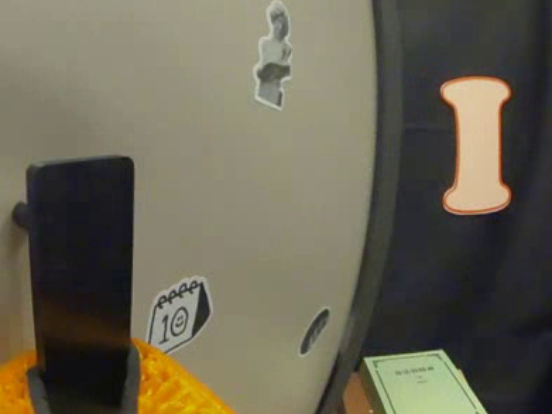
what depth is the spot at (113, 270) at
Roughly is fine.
5 in, roughly.

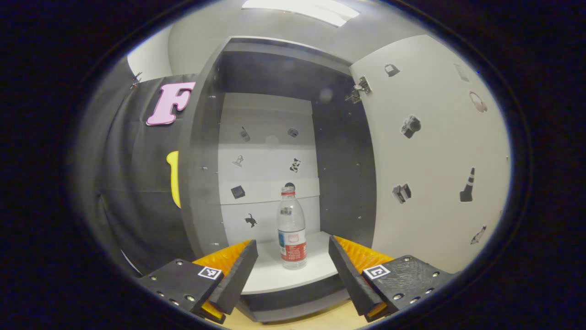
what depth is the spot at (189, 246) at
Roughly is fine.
16 in, roughly.

